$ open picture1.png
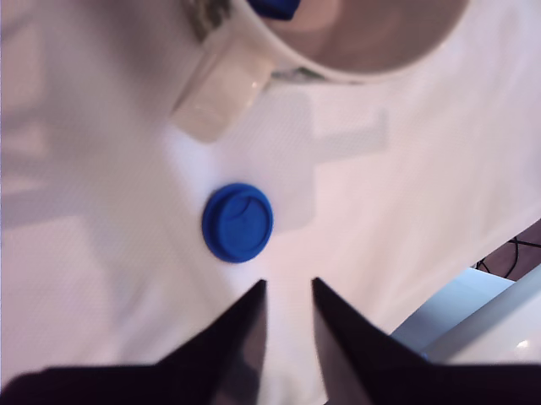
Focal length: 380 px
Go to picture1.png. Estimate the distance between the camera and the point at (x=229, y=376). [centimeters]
8.1
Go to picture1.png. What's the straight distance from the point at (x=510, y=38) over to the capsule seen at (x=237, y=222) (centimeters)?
23.2
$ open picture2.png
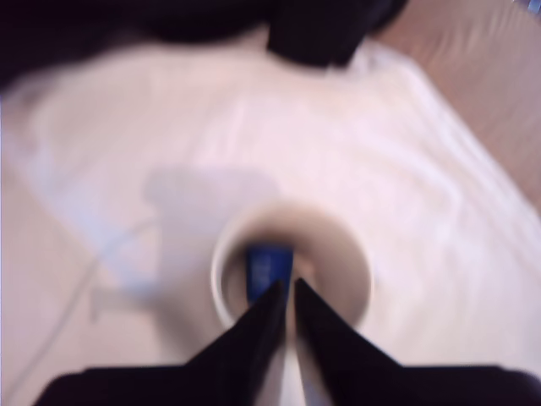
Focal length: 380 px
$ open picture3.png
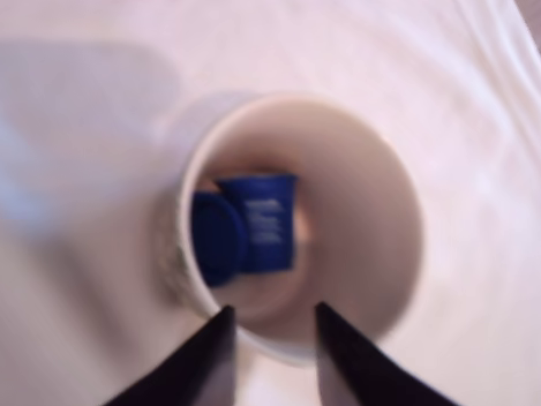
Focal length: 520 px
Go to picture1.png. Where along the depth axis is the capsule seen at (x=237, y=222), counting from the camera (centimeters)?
21.1
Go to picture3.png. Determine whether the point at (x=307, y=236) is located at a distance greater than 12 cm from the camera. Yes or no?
Yes
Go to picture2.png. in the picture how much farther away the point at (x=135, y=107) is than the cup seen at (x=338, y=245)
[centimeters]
9.2
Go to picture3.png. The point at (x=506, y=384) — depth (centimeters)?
30.7
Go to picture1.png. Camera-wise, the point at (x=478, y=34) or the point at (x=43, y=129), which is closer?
point at (x=43, y=129)
